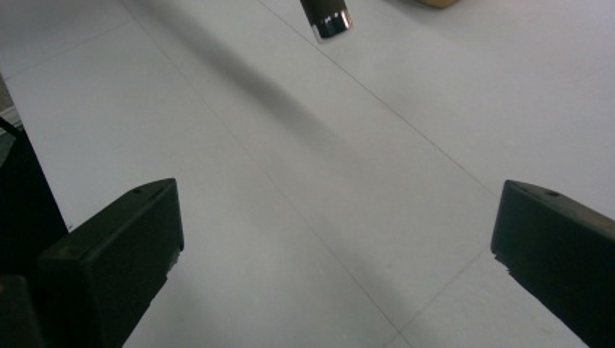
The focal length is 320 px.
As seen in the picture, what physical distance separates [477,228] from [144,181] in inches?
7.70

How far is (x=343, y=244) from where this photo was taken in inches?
6.69

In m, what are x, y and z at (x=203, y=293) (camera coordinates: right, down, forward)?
(-0.053, 0.062, 0.161)

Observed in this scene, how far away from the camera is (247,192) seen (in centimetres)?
18.7

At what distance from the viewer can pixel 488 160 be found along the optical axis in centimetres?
18.9

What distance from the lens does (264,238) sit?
173 millimetres

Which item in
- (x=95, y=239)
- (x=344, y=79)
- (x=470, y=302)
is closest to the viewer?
(x=95, y=239)

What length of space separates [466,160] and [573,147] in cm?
6.7

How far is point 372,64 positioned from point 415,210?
0.114m

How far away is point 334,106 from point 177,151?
106mm

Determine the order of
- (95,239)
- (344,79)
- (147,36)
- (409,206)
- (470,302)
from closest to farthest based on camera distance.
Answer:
(95,239), (470,302), (409,206), (344,79), (147,36)

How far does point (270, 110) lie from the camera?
0.700ft

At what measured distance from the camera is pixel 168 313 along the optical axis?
0.517 ft

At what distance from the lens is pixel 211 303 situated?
0.159 metres

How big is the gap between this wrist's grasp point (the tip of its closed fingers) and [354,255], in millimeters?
68

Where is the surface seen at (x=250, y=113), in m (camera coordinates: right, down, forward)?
(-0.038, -0.040, 0.213)

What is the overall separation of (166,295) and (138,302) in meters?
0.103

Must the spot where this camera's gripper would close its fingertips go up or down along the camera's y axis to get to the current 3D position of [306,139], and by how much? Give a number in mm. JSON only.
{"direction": "up", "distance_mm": 28}

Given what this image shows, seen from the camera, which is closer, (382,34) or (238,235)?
(238,235)

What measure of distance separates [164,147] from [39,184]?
166 mm

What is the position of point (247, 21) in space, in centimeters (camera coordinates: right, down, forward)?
(-4.9, -12.5, 25.8)

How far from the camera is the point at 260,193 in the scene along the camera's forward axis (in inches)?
7.31

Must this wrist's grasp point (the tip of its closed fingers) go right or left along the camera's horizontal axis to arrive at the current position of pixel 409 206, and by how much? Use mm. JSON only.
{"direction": "right", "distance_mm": 49}

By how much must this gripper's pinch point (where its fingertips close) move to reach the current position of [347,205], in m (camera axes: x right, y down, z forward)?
(0.014, 0.011, 0.068)

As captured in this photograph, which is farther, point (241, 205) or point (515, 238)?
point (241, 205)

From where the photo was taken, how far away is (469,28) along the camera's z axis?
24.2cm

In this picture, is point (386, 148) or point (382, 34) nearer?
point (386, 148)
